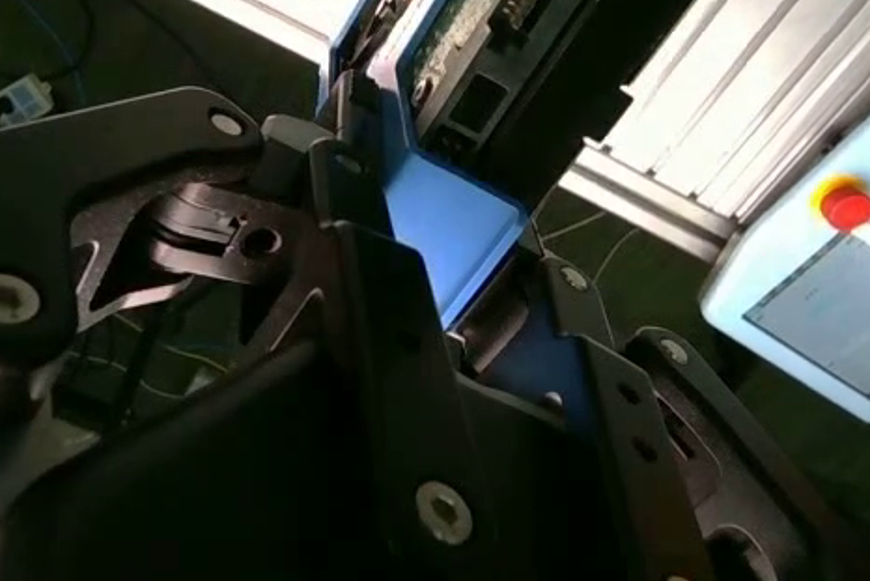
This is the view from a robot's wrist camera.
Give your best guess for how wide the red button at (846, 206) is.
2.9 cm

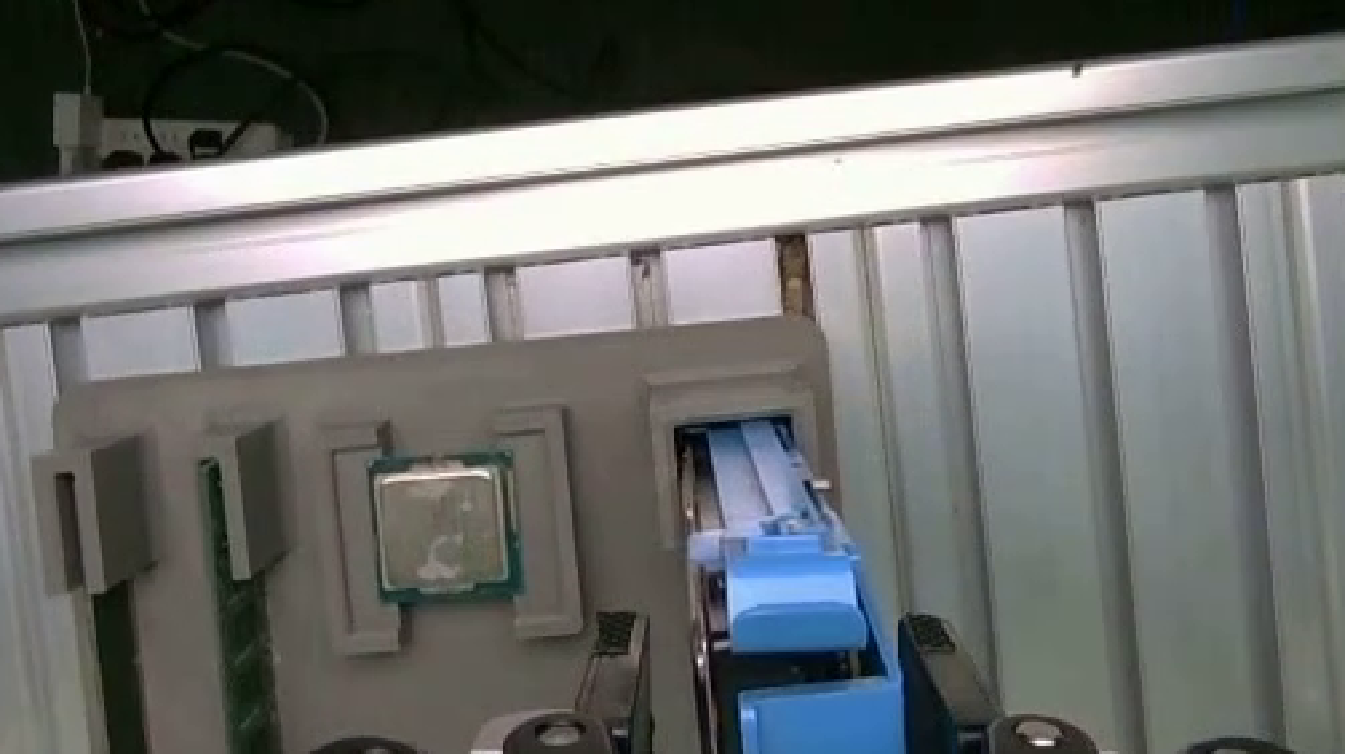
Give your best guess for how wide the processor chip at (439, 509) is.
3.4 cm

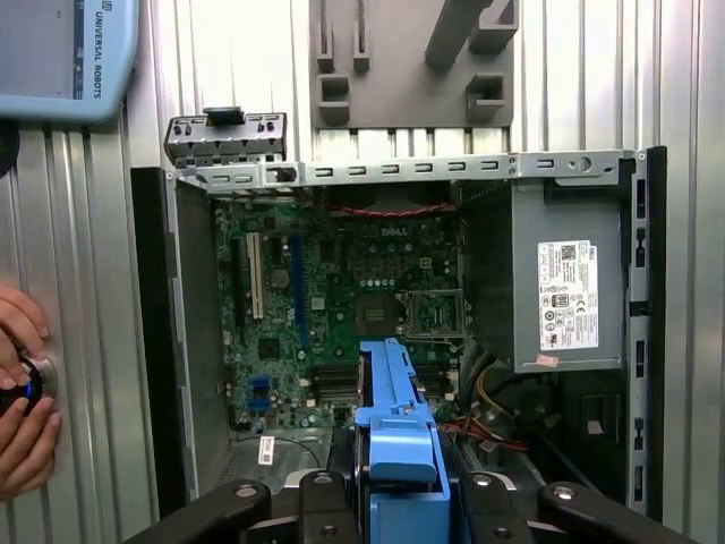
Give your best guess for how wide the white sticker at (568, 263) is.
4.2 cm

